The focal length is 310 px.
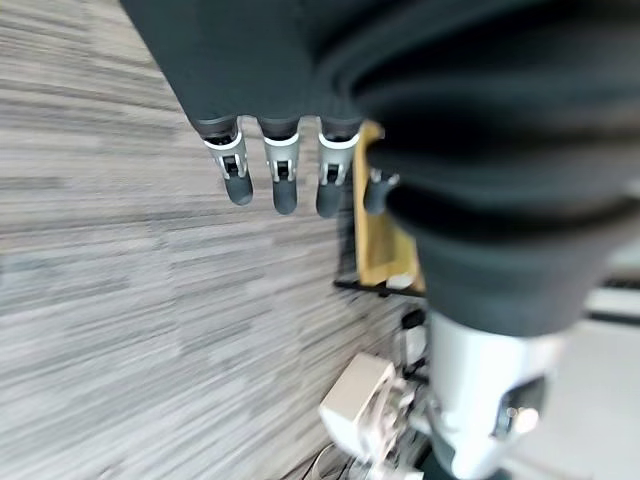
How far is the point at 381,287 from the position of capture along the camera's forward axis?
953 millimetres

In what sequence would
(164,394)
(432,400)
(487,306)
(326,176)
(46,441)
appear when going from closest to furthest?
(487,306) → (432,400) → (326,176) → (46,441) → (164,394)

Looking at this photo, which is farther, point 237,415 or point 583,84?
point 237,415

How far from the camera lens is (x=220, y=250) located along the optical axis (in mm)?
738

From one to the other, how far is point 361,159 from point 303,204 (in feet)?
0.743

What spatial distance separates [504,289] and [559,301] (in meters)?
0.014

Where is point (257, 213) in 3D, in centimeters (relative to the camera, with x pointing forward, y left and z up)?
(80.8, 18.5, 11.9)

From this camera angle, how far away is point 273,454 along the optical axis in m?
0.901

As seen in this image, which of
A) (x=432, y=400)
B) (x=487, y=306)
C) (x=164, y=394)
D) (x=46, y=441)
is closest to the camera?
(x=487, y=306)

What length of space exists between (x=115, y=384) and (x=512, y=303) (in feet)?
2.393

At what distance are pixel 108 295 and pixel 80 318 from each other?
55mm

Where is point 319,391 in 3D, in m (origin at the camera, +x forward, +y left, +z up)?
(1.033, 0.032, -0.434)

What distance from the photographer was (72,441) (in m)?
0.550

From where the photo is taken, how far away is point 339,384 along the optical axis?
3.555 ft

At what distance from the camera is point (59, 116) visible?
0.502 metres

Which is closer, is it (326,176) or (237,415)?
(326,176)

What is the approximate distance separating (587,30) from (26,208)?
0.673m

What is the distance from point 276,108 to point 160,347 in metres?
0.698

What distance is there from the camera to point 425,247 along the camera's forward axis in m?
0.066

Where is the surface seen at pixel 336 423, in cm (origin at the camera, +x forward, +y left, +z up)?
(103.1, -2.4, -53.7)

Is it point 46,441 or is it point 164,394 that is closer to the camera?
point 46,441

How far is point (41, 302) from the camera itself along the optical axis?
0.507 meters

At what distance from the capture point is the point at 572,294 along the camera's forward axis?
0.064m
